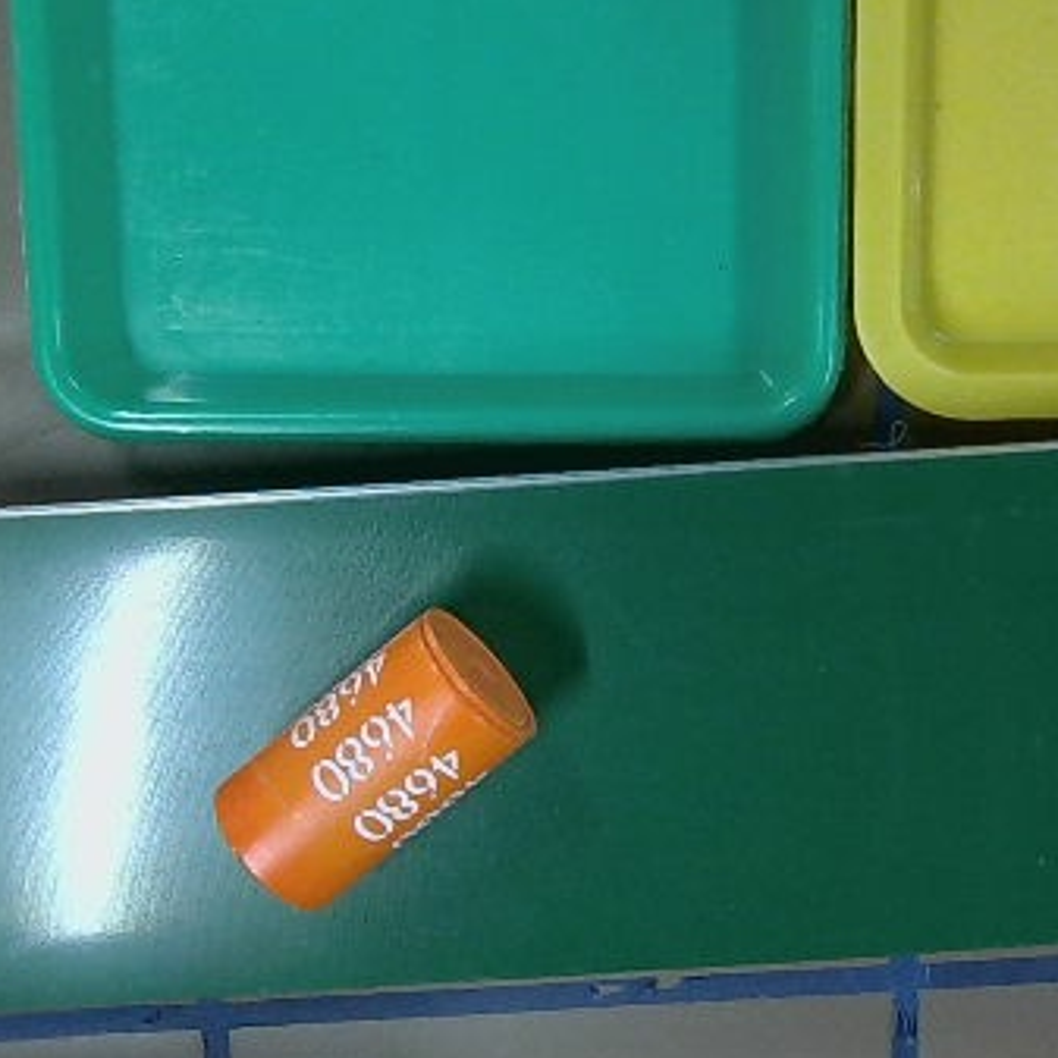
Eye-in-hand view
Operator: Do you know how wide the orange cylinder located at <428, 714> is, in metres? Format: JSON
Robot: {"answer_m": 0.045}
